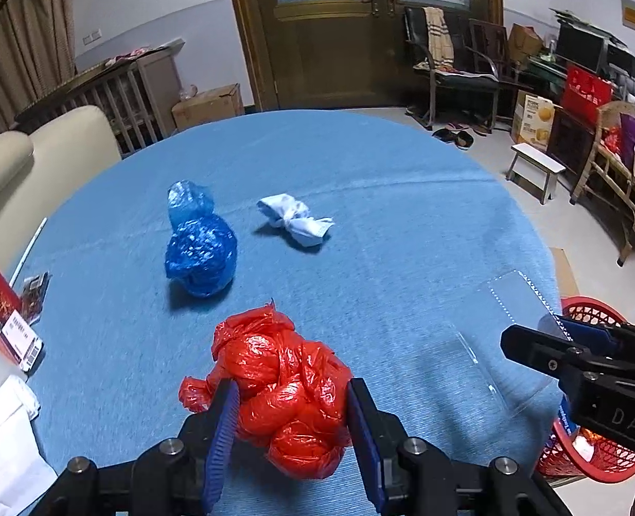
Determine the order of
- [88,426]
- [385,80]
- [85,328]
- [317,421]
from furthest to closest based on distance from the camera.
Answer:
[385,80] > [85,328] > [88,426] > [317,421]

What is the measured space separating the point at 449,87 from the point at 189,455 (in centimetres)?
226.4

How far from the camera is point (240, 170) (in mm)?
465

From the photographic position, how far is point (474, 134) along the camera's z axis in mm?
2026

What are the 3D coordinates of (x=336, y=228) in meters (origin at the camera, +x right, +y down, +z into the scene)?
(0.021, -0.031, 0.339)

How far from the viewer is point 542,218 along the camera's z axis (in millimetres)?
1308

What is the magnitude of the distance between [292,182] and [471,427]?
355 millimetres

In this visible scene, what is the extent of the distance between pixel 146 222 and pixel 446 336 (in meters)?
0.395

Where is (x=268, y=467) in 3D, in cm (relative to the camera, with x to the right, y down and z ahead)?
(-3.0, 13.4, 17.0)

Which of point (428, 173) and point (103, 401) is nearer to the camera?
point (103, 401)

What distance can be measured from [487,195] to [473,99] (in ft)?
8.290

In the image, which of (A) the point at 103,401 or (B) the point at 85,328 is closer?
(A) the point at 103,401

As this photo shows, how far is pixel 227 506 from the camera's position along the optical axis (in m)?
0.150

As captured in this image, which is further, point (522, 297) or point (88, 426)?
point (88, 426)

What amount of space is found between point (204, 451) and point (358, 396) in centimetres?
5.4

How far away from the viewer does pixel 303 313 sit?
26.1 cm

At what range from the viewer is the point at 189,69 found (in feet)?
6.644

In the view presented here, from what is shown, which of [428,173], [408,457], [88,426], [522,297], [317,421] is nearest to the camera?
[408,457]

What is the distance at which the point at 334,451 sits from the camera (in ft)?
0.347

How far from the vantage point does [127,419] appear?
0.195m

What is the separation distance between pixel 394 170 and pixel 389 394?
316mm

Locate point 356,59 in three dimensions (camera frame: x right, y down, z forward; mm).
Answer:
(349, -1620, 2188)

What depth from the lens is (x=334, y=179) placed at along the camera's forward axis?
41.4 cm
